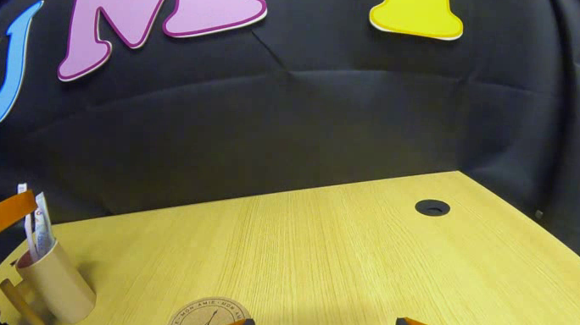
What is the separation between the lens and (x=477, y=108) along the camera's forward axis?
41.6 centimetres

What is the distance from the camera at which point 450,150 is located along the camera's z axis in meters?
0.462

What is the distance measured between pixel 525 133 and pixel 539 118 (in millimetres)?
55

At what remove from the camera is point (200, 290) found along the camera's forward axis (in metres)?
0.265

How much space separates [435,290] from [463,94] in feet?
1.278

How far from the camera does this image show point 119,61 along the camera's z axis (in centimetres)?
34.8

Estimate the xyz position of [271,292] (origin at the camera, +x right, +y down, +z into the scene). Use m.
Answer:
(-0.022, 0.150, 0.250)

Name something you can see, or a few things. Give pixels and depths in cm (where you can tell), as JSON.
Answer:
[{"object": "cup", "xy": [53, 285]}, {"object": "wooden table", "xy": [371, 260], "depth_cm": 27.5}, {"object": "round brown coaster", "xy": [198, 317], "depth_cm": 22.1}]

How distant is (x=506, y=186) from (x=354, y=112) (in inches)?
15.02

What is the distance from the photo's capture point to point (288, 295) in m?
0.241

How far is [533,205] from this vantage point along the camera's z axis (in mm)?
422

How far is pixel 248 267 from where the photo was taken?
300 mm

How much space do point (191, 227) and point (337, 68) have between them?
0.368m

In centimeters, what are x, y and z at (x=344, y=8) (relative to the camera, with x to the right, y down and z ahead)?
(7.2, -27.2, 35.0)

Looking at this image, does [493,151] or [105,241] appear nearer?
[105,241]

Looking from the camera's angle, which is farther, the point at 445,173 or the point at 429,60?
the point at 445,173

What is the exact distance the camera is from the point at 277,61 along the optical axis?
0.388 m

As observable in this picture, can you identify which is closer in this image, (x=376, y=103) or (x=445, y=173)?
(x=376, y=103)
